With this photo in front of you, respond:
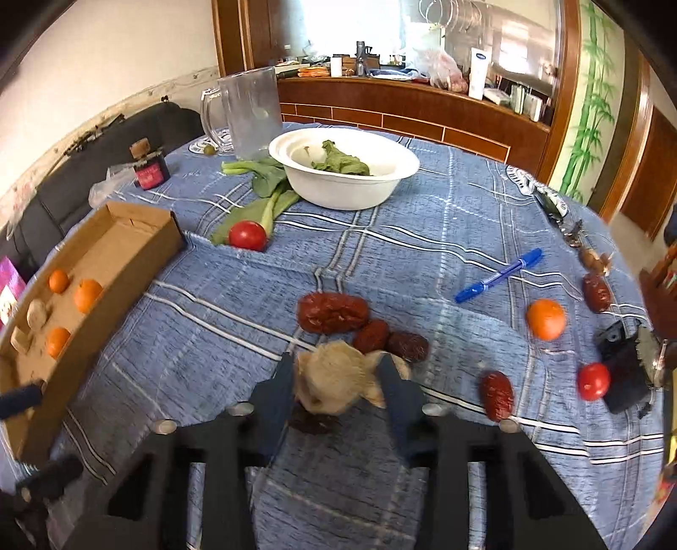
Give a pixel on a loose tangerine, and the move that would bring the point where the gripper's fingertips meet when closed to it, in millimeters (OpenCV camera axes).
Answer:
(545, 320), offset (154, -15, 15)

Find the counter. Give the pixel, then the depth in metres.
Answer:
(402,105), 0.610 metres

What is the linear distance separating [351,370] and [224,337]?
0.10 metres

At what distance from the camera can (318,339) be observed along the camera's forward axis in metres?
0.17

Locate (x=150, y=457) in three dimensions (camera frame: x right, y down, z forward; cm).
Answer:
(-5.2, 4.7, 4.8)

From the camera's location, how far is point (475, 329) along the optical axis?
151mm

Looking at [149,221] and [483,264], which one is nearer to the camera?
[483,264]

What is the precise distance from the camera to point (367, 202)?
0.23 meters

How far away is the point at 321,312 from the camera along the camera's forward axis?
0.497 feet

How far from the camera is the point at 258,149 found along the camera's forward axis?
12.26 inches

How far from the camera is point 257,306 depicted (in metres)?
0.18

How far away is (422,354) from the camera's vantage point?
0.477 ft

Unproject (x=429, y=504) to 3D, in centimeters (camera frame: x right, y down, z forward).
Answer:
(2.2, 4.9, 4.2)

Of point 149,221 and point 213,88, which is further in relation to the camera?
point 213,88

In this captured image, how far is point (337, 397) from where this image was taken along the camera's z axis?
109mm

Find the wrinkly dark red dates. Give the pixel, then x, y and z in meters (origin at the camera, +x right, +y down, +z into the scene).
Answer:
[332,312], at (-0.001, 0.012, 0.152)

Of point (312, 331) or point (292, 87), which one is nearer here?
point (312, 331)

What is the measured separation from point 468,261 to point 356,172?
0.14 metres

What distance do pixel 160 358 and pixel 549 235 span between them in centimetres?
40.3

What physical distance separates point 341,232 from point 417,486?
0.20m
